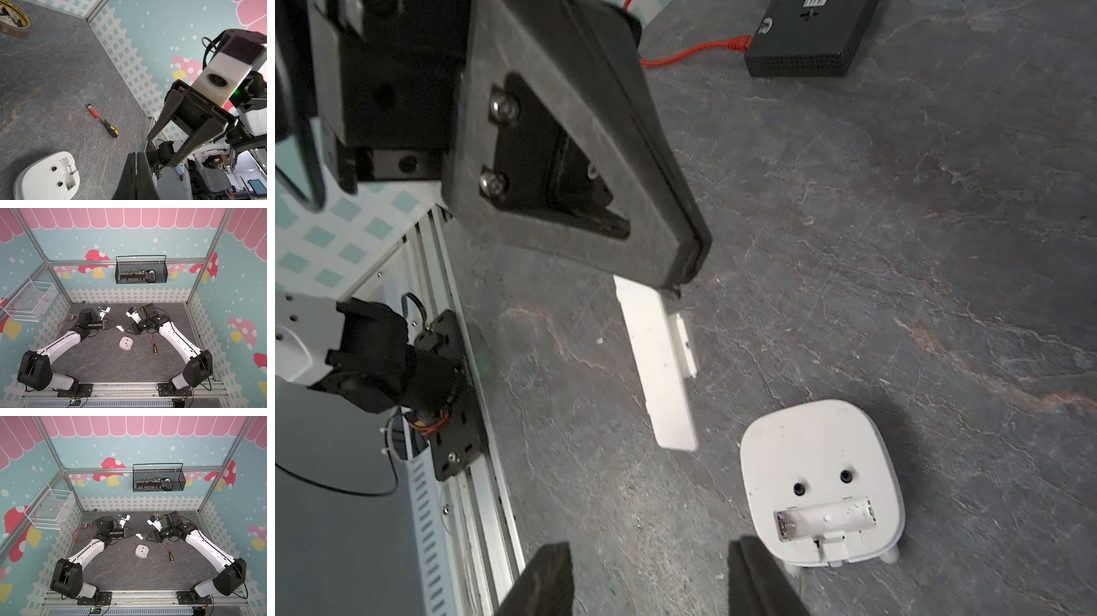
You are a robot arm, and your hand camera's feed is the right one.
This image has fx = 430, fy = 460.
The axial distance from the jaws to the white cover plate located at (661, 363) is 4.3 cm.
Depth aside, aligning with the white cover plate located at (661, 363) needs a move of 0.2 cm right and 2.5 cm up.
